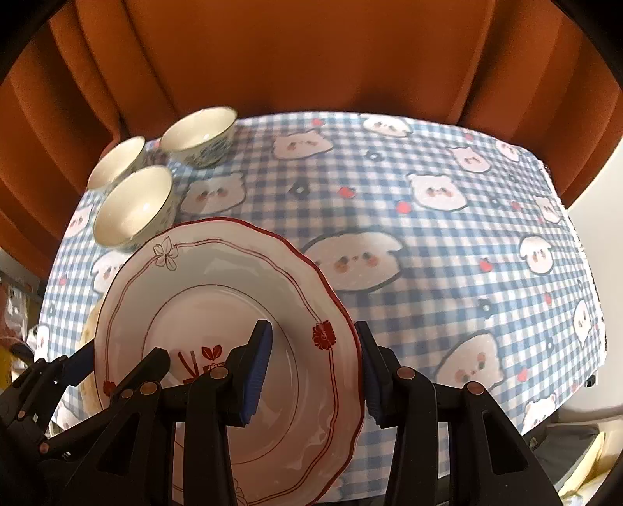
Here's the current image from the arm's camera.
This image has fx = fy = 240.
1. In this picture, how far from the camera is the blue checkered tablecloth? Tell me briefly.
Approximately 10.7 inches.
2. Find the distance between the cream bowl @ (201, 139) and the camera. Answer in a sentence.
It's about 13.0 inches away.
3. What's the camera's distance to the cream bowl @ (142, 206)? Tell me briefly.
10.2 inches, roughly.
